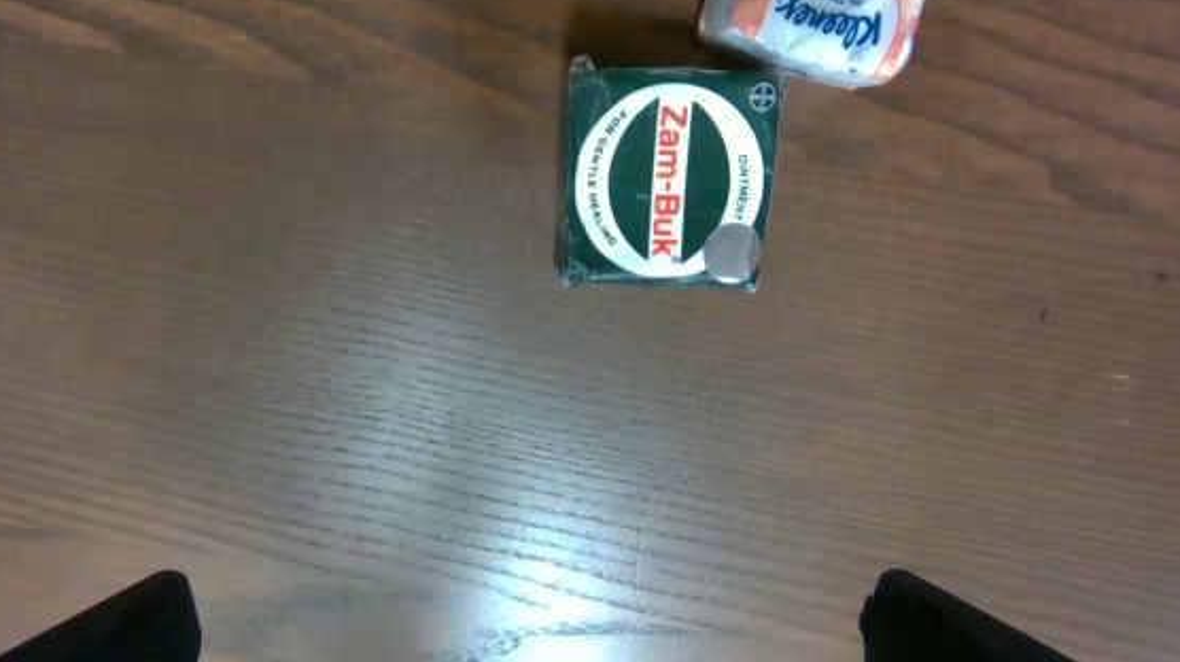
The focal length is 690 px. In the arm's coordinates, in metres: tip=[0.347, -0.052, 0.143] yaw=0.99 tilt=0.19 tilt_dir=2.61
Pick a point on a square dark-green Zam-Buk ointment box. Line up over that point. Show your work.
Square dark-green Zam-Buk ointment box: pixel (671, 158)
Spot straight below the gripper: (527, 352)
Gap right in the picture ≈ 0.041 m
Gap up in the picture ≈ 0.065 m
Picture right, in the arm's axes = (cos(yaw), sin(yaw)) = (cos(0.99), sin(0.99)) = (0.549, 0.836)
Picture up, in the arm's axes = (-sin(yaw), cos(yaw)) = (-0.836, 0.549)
Move = gap right * picture right + gap up * picture up = 0.041 * (0.549, 0.836) + 0.065 * (-0.836, 0.549) = (-0.032, 0.070) m
Goal = tip + move = (0.347, -0.052) + (-0.032, 0.070) = (0.315, 0.018) m
Distance to move = sqrt((-0.032)^2 + 0.070^2) = 0.077 m
Lined up before moving (within 0.02 m)? 0.077 >= 0.02, so no
